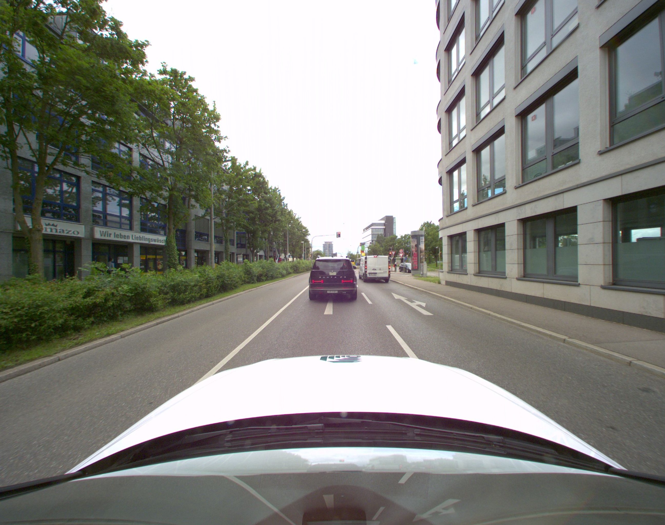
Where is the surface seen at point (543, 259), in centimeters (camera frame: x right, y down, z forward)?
(643, -5, 775)

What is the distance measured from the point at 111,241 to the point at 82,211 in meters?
2.36

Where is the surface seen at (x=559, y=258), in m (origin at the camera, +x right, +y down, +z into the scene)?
(6.41, -0.06, 7.17)

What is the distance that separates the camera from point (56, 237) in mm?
13510

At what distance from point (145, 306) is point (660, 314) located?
1211 cm

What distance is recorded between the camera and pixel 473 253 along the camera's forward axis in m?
11.3

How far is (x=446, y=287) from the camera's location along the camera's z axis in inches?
490

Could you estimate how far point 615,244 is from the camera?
18.8ft

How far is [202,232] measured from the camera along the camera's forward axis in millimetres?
28674

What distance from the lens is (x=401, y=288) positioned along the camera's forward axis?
45.0 ft

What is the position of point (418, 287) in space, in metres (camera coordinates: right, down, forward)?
(4.26, 1.38, 13.05)

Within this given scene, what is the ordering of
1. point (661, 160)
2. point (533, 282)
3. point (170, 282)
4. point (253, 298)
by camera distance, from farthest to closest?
point (253, 298) → point (170, 282) → point (533, 282) → point (661, 160)

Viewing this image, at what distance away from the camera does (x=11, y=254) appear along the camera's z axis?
38.5ft

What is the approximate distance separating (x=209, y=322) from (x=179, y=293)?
2.98 m

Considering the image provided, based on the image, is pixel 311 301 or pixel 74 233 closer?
pixel 311 301

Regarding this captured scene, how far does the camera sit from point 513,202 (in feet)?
28.4

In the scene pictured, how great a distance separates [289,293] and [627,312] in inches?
427

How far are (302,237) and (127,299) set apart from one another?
58299mm

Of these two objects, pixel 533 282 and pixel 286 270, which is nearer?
pixel 533 282

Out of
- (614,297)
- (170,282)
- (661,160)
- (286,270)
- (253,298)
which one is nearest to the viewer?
(661,160)

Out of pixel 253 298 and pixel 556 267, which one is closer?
pixel 556 267

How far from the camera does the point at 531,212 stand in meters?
7.86

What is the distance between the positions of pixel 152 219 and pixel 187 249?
4529 millimetres
